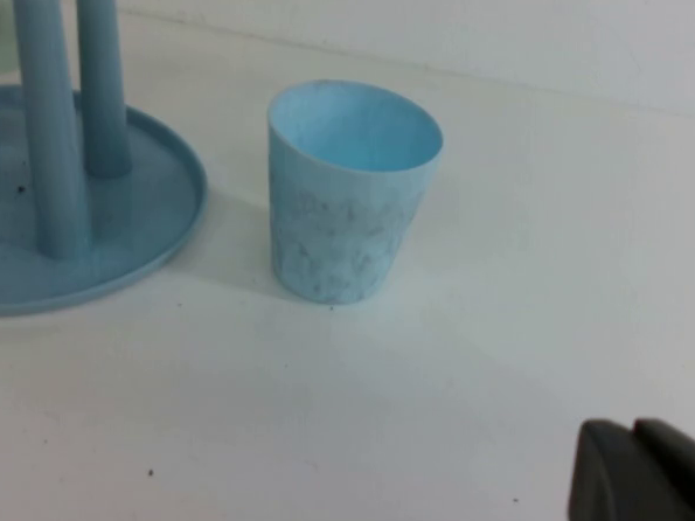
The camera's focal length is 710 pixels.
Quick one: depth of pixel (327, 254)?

about 31.8 centimeters

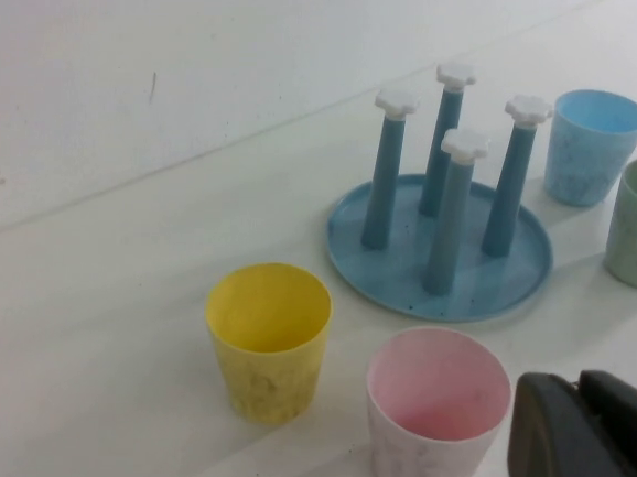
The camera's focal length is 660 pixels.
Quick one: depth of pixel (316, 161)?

about 69.4 centimeters

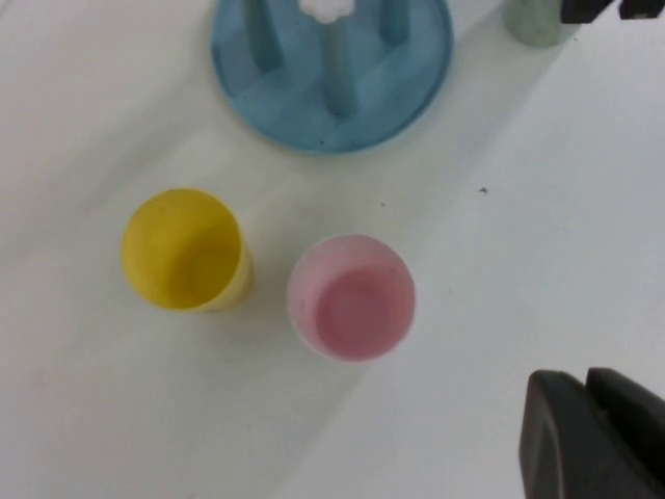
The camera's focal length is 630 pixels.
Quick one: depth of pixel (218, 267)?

about 47.0 centimeters

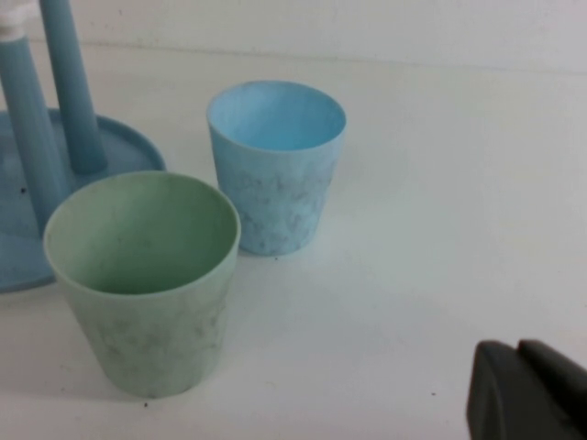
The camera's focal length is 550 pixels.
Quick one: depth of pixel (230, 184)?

about 31.1 centimeters

